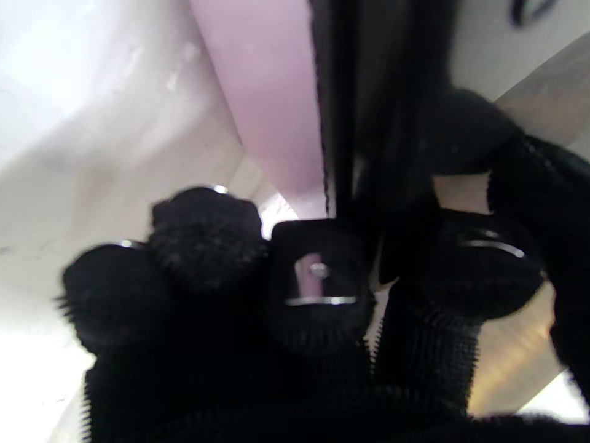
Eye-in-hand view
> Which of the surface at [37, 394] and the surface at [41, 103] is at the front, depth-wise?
the surface at [41, 103]
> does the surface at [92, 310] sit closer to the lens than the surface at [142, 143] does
yes
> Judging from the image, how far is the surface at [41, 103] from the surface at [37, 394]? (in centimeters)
approx. 15.1cm
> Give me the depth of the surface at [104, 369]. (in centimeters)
approx. 7.7cm
